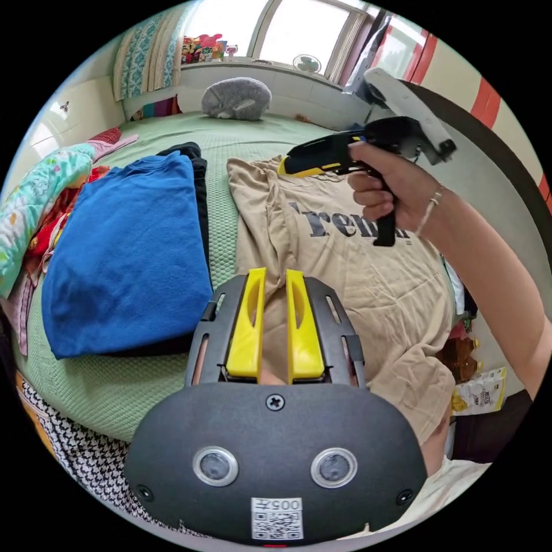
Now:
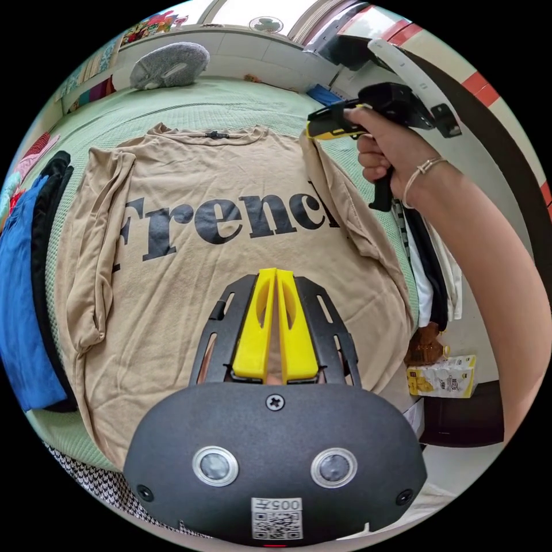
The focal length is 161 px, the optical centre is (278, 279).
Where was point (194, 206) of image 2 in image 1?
[329, 214]
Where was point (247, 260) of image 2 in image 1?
[363, 247]
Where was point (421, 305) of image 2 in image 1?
[456, 297]
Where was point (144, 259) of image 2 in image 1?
[310, 235]
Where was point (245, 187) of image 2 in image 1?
[351, 209]
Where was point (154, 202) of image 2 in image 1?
[304, 206]
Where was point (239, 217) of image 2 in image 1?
[353, 225]
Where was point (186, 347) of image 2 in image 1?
[342, 284]
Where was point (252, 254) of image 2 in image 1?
[364, 245]
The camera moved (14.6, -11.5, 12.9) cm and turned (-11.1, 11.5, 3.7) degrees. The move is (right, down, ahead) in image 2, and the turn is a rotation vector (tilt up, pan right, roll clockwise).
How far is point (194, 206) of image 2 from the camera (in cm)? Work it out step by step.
Match in image 1: (329, 214)
Lens distortion: too large to triangulate
Depth ≈ 18.3 cm
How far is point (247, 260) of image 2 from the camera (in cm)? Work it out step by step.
Match in image 1: (363, 247)
Lens distortion: too large to triangulate
Depth ≈ 19.1 cm
